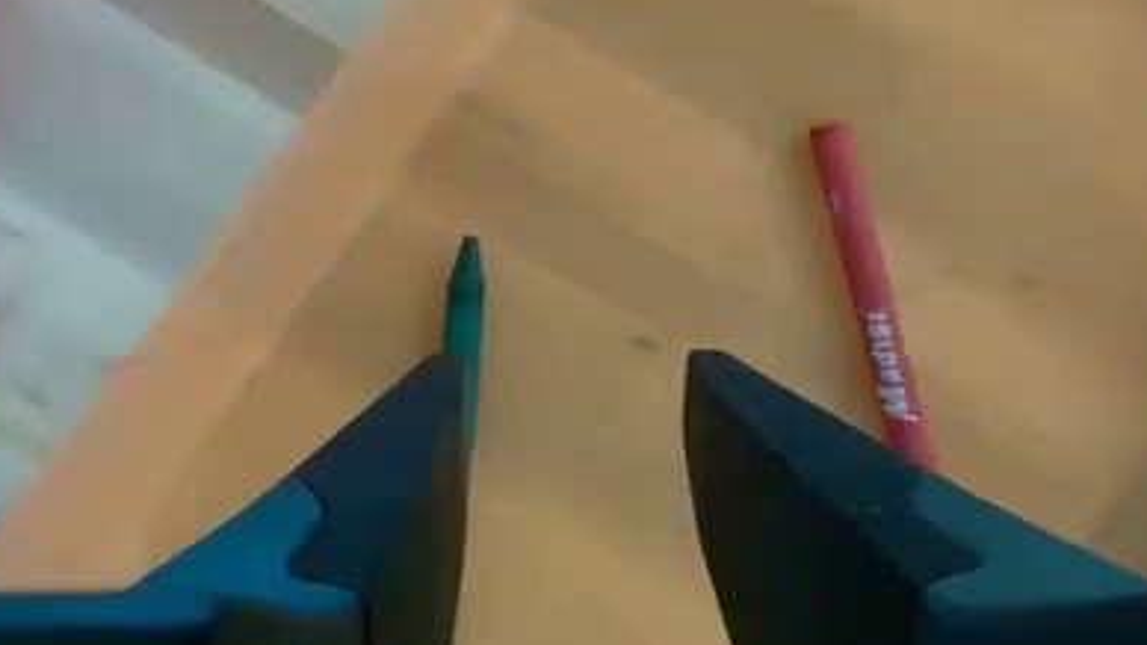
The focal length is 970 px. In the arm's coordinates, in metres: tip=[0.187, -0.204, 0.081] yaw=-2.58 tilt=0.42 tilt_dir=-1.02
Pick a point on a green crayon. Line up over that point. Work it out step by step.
Green crayon: pixel (471, 297)
Going straight down, the gripper lands at: (547, 343)
Gap right in the picture ≈ -0.015 m
Gap up in the picture ≈ 0.010 m
Picture right, in the arm's axes = (cos(yaw), sin(yaw)) = (cos(-2.58), sin(-2.58)) = (-0.846, -0.533)
Picture up, in the arm's axes = (-sin(yaw), cos(yaw)) = (0.533, -0.846)
Move = gap right × picture right + gap up × picture up = -0.015 × (-0.846, -0.533) + 0.010 × (0.533, -0.846) = (0.018, 0.000) m
New position = tip + move = (0.187, -0.204) + (0.018, 0.000) = (0.205, -0.204) m
Distance to move = √(0.018² + 0.000²) = 0.018 m
Lined up before the move (within 0.02 m)? 0.018 < 0.02, so yes
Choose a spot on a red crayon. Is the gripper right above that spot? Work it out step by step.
Red crayon: pixel (864, 297)
Going straight down, the gripper lands at: (547, 343)
Gap right in the picture ≈ 0.066 m
Gap up in the picture ≈ 0.009 m
Picture right, in the arm's axes = (cos(yaw), sin(yaw)) = (cos(-2.58), sin(-2.58)) = (-0.846, -0.533)
Picture up, in the arm's axes = (-sin(yaw), cos(yaw)) = (0.533, -0.846)
Move = gap right × picture right + gap up × picture up = 0.066 × (-0.846, -0.533) + 0.009 × (0.533, -0.846) = (-0.051, -0.043) m
New position = tip + move = (0.187, -0.204) + (-0.051, -0.043) = (0.136, -0.247) m
Distance to move = √((-0.051)² + (-0.043)²) = 0.067 m
Lined up (within 0.02 m)? 0.067 ≥ 0.02, so no
